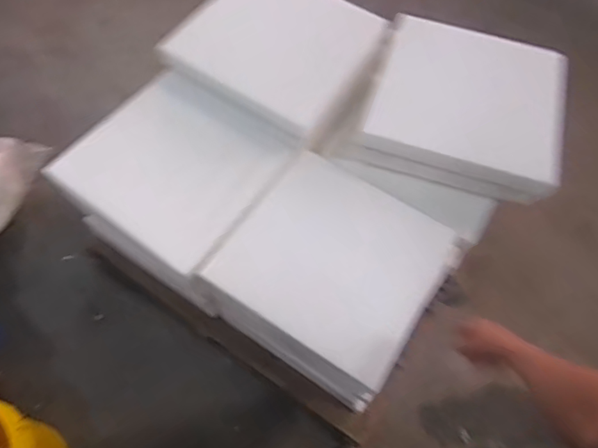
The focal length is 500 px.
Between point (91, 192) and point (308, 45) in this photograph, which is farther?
point (308, 45)

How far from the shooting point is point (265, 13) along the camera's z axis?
1394mm

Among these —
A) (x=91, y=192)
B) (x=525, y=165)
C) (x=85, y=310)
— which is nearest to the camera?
(x=91, y=192)

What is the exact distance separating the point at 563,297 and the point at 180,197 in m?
1.182

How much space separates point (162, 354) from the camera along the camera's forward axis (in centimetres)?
133.1

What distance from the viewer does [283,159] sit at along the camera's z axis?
121.6 cm

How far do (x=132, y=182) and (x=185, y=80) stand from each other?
298 millimetres

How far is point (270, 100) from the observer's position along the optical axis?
4.864 feet

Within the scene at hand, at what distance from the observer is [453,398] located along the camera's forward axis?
139.0cm

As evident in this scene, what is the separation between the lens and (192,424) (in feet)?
4.294

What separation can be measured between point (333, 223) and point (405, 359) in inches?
19.15

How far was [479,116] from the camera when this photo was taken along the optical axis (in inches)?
53.13

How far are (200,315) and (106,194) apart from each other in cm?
42.9

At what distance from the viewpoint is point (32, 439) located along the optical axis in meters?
1.112

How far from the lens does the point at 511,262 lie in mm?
1573

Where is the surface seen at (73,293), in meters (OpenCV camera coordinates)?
(-0.672, 0.208, 1.504)

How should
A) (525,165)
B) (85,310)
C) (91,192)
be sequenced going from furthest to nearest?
(85,310) > (525,165) > (91,192)

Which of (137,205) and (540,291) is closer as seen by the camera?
(137,205)

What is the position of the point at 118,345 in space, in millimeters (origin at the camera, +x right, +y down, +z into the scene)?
(-480, 322, 1337)

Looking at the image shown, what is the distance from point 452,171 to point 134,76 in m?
1.060

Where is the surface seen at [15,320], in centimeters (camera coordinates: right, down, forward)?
(-83.4, 28.3, 147.9)

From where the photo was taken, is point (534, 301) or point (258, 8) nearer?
point (258, 8)

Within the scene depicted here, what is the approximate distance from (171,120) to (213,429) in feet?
2.642
